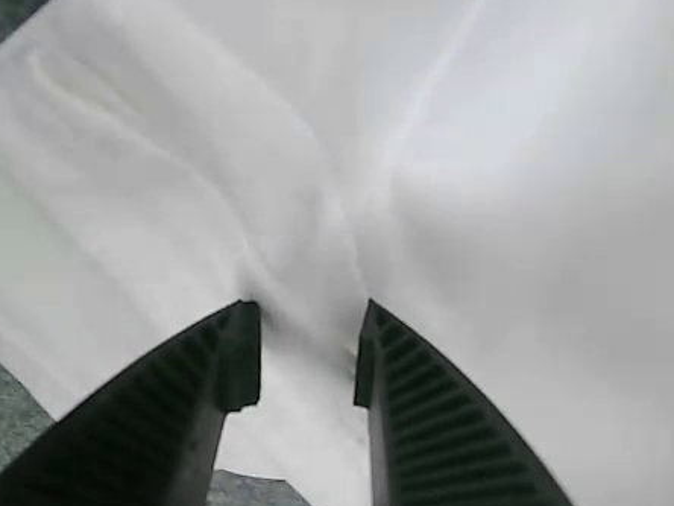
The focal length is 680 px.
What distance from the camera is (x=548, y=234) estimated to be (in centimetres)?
12.4

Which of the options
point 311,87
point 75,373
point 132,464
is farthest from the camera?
point 75,373

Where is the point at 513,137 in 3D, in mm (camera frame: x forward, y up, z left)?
(113, 19, -29)

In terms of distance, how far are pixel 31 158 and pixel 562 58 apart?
0.094 m

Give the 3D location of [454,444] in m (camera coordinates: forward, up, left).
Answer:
(0.097, -0.026, -0.016)

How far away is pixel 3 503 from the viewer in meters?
0.082

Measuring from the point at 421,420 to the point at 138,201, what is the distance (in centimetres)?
6.6

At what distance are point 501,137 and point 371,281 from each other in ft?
0.120

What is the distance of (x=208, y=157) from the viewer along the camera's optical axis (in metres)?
0.117

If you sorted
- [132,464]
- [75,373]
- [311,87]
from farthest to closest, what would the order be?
[75,373] > [311,87] > [132,464]

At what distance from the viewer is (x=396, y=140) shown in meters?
0.117

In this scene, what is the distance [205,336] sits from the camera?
11.9 centimetres

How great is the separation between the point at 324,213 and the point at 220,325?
0.028 meters

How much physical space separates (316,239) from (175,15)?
0.046 meters

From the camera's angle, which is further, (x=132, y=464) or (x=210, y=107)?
(x=210, y=107)

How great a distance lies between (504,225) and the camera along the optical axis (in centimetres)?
12.4

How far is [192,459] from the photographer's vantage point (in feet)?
0.314

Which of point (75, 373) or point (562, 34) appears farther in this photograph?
point (75, 373)

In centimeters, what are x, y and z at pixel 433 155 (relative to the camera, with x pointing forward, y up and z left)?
(11.7, 1.7, -1.7)

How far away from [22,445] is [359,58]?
0.151 m

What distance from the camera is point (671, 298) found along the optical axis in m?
0.131

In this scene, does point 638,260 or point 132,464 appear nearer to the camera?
point 132,464

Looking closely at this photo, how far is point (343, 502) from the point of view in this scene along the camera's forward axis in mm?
188
